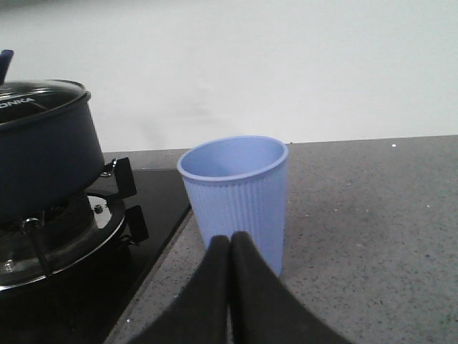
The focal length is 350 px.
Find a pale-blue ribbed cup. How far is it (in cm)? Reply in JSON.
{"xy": [252, 179], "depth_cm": 22.5}
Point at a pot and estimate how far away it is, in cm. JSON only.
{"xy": [51, 158], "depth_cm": 30.9}
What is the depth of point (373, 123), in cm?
51.8
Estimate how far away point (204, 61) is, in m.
0.54
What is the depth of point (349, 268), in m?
0.28
